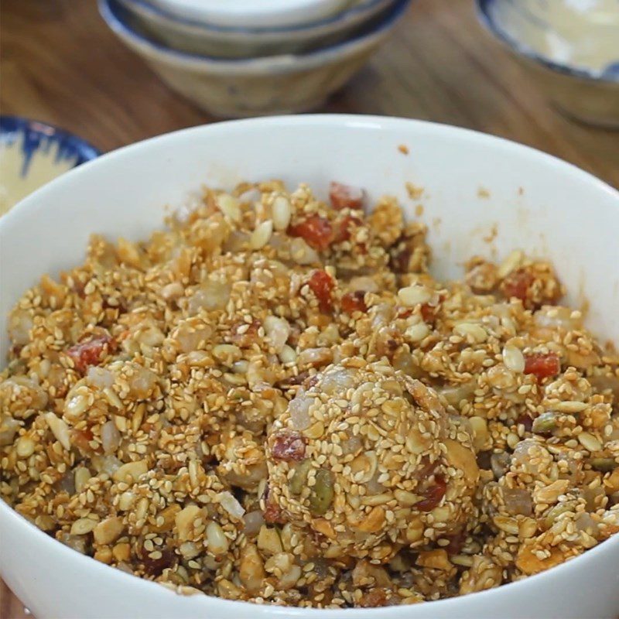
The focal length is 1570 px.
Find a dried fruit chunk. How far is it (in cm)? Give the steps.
Position in the image: (91, 351)
Endpoints: (73, 362), (113, 339)
Apparent size = sqrt((113 - 73)^2 + (362 - 339)^2) = 46 px
Actual size ≈ 1.3 cm
Distance from the camera = focal length * actual size / apparent size = 1570 * 1.3 / 46 = 44.4 cm
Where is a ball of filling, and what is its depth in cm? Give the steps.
Position in the image: (371, 462)
Endpoints: (268, 436), (474, 490)
Apparent size = sqrt((474 - 268)^2 + (490 - 436)^2) = 213 px
Actual size ≈ 5.4 cm
Distance from the camera = focal length * actual size / apparent size = 1570 * 5.4 / 213 = 39.8 cm
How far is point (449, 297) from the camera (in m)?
0.475
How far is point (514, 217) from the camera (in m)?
0.500
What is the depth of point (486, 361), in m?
0.442
